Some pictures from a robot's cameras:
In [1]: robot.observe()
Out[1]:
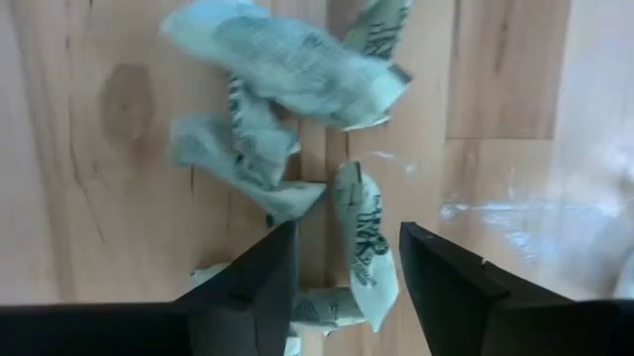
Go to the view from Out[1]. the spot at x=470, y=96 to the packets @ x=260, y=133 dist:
3 inches
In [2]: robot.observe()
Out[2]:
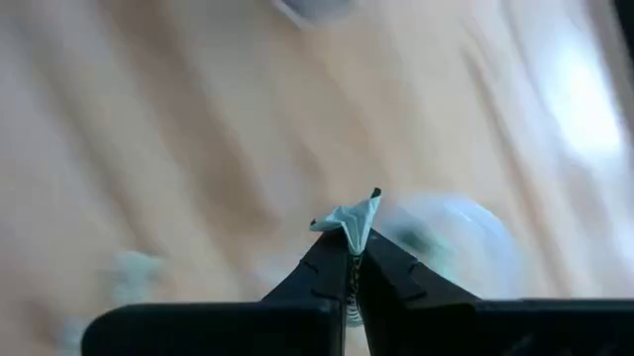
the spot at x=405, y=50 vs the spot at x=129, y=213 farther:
the spot at x=405, y=50
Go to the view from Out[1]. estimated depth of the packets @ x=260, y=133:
4 inches
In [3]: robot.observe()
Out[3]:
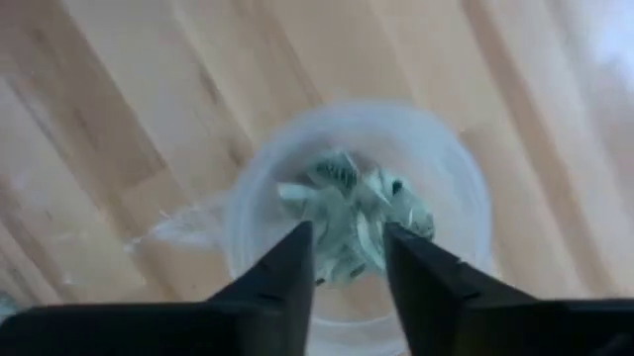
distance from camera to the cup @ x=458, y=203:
7 inches
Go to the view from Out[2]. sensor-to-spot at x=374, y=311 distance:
3 inches
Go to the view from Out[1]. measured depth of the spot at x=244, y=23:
3 inches
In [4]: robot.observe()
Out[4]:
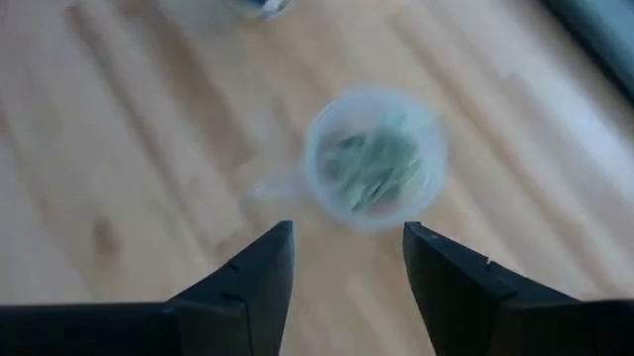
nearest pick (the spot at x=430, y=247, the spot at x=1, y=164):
the spot at x=430, y=247
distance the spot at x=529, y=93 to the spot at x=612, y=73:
3 inches
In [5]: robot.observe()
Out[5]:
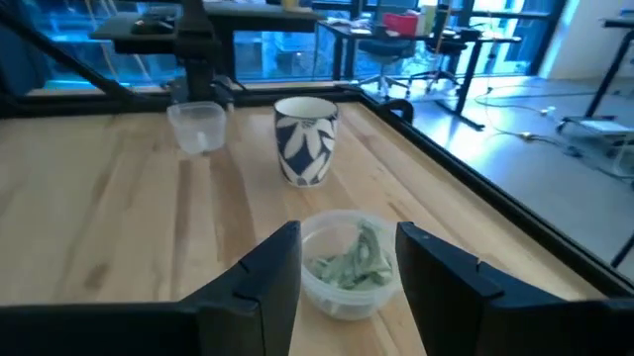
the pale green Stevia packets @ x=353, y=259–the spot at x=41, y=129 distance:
24 inches
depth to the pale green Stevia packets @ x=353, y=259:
11 inches
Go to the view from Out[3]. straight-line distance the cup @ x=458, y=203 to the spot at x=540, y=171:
2 inches
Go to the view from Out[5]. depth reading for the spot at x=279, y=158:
18 inches
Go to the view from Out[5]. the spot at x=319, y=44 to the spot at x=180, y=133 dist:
115 inches
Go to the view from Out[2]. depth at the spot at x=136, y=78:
8 inches
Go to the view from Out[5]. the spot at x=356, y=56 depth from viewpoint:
125 inches
